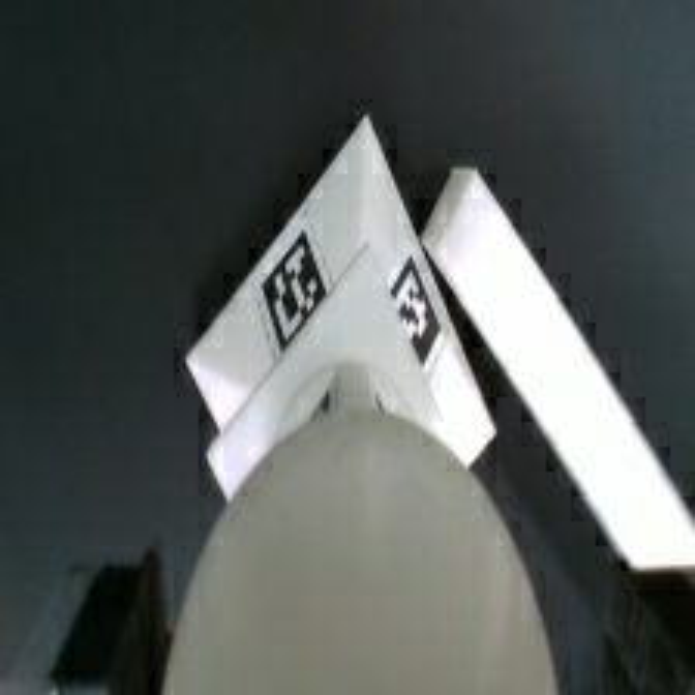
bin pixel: bin not visible
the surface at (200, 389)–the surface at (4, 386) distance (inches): 3
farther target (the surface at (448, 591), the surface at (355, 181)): surface at (355, 181)
